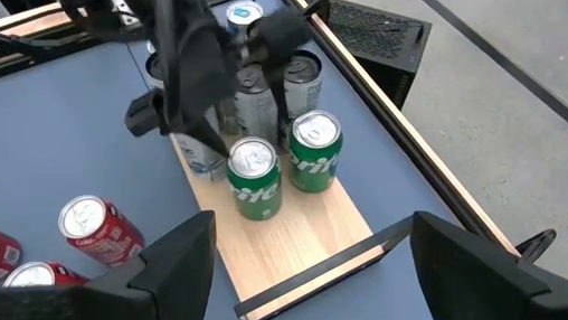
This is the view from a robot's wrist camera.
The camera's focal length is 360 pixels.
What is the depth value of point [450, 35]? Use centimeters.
Roughly 194.2 cm.
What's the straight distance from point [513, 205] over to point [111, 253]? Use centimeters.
146.3 cm or so.
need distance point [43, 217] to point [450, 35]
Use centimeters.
Estimated: 202.1 cm.
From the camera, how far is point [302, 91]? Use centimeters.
Roughly 43.9 cm.
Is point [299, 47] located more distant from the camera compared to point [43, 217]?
no
